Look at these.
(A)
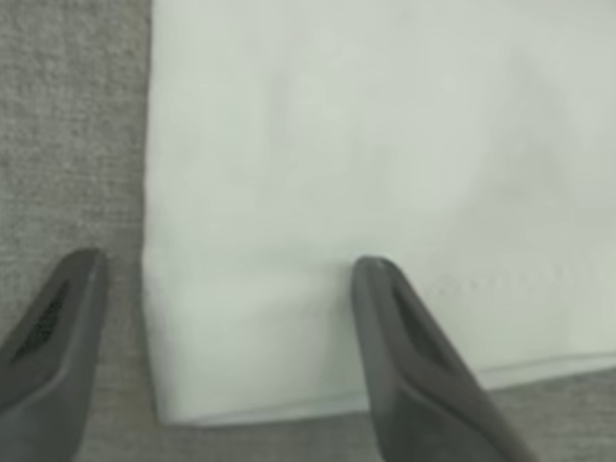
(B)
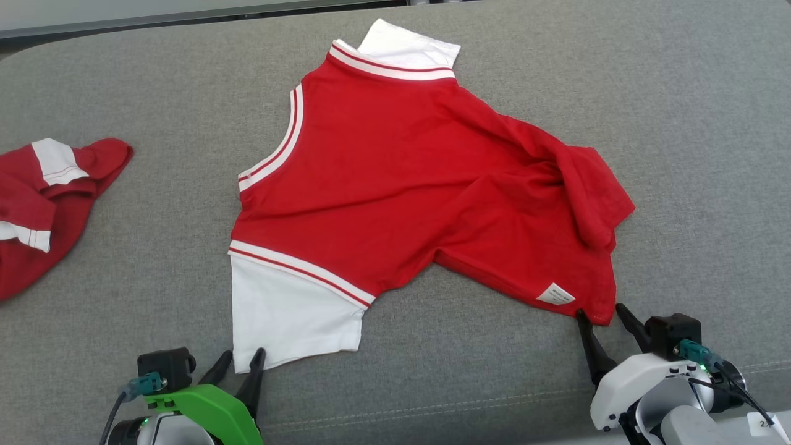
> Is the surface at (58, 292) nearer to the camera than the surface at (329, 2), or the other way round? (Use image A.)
surface at (58, 292)
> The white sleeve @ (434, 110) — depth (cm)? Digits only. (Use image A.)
11.2
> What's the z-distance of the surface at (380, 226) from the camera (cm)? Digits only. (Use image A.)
10.6
